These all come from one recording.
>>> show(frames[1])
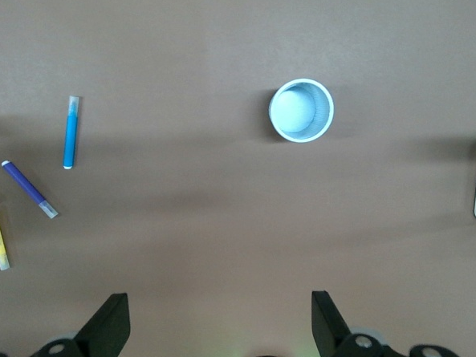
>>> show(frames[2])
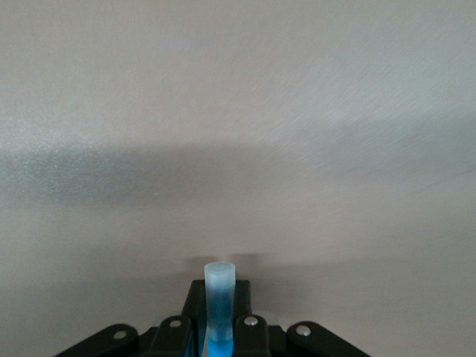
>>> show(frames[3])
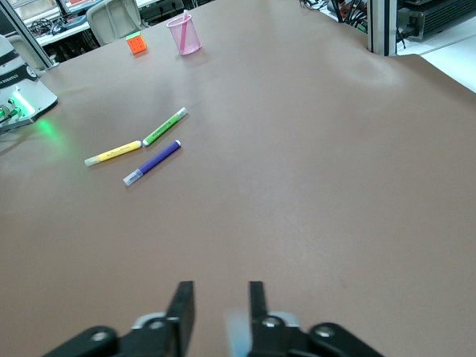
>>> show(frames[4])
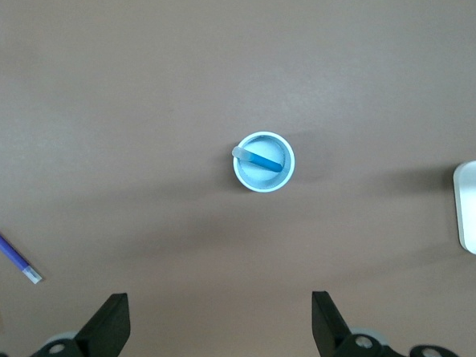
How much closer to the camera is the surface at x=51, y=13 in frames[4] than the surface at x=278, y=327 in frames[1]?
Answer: 11.8cm
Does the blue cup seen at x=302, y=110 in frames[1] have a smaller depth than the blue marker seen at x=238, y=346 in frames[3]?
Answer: no
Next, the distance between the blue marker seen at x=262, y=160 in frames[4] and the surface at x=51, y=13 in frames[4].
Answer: 44.4cm
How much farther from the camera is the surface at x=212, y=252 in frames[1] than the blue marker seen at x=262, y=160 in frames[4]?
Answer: 9.2cm
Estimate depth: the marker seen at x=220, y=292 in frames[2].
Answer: 14.7cm
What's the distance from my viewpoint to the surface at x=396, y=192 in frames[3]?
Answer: 38.7cm
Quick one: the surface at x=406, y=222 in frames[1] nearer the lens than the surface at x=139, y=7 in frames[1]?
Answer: no
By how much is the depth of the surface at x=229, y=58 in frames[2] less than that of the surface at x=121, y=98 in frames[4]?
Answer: 39.3cm
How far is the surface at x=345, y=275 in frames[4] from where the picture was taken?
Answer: 57.5cm
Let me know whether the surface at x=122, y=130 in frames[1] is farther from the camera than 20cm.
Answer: yes
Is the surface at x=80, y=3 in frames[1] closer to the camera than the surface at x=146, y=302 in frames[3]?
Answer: no
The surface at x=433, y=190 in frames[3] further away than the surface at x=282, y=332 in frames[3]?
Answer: yes
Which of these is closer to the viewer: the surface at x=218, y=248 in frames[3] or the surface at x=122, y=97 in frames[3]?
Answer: the surface at x=218, y=248 in frames[3]
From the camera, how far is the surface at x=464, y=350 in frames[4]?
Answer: 58.3cm
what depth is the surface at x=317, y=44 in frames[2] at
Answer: 15.8cm
